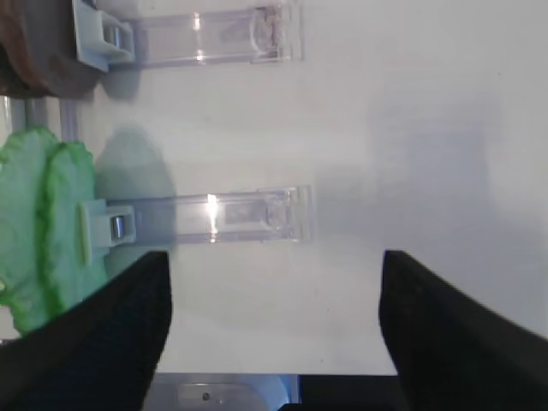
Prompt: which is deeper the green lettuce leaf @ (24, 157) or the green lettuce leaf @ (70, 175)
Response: the green lettuce leaf @ (70, 175)

